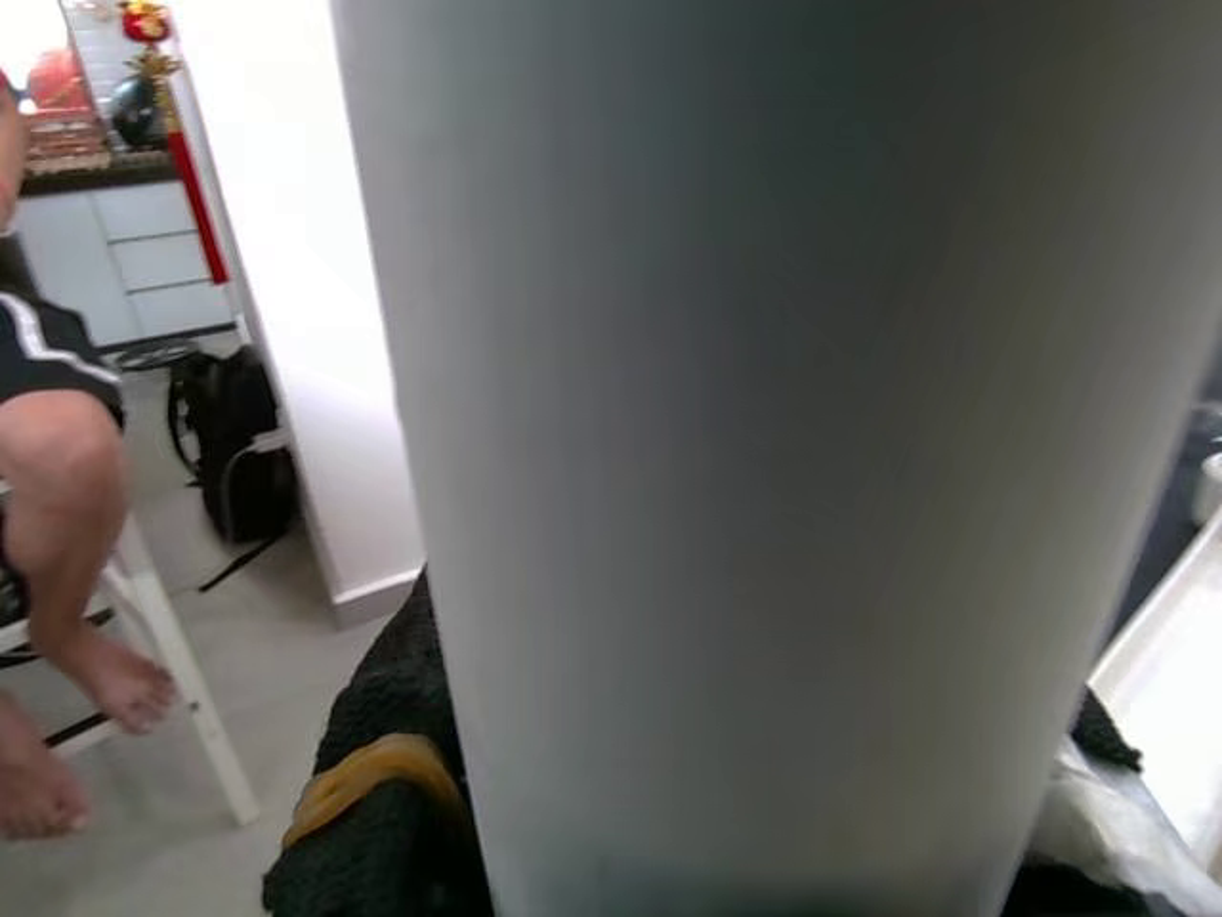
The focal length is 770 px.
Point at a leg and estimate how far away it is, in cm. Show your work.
Pixel: (62, 447)
Edges: (41, 392), (107, 712)
Span in the image = √((107 - 41)² + (712 - 392)²) = 327 px
Real span ≈ 38.1 cm
Distance from the camera = focal length × real span / span in the image = 770 × 38.1 / 327 = 89.7 cm
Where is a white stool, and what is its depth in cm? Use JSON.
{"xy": [134, 591], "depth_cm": 93.6}
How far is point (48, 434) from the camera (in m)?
0.82
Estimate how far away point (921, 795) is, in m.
0.06
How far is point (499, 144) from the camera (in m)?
0.05
